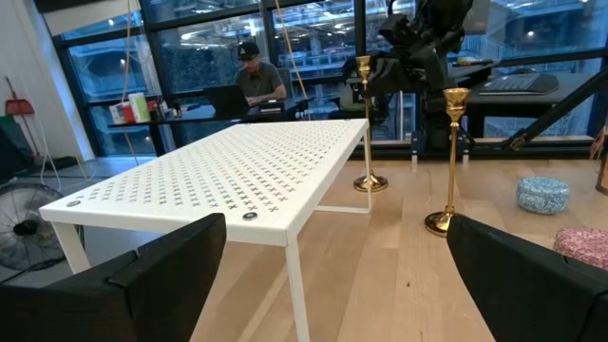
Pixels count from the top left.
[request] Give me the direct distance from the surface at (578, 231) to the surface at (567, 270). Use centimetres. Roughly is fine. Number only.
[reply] 36
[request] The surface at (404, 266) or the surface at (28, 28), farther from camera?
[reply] surface at (28, 28)
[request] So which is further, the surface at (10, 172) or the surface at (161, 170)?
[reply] surface at (10, 172)
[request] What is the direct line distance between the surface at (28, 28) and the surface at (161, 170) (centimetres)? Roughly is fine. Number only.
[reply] 437
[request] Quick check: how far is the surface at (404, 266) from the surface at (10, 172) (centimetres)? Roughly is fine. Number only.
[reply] 447
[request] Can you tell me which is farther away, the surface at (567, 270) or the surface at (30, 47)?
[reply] surface at (30, 47)
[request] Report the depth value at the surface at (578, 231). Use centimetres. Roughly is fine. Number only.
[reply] 33
